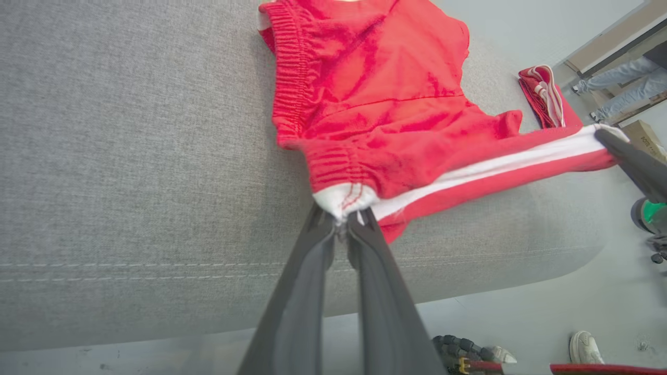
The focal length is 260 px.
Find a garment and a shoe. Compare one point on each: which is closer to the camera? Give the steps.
Garment: at (375, 104), depth ≈ 20.4 cm
Shoe: at (585, 347), depth ≈ 69.9 cm
Comparison: 20.4 < 69.9
Answer: garment
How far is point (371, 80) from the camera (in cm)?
20.9
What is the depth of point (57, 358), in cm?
31.0
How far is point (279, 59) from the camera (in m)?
0.167
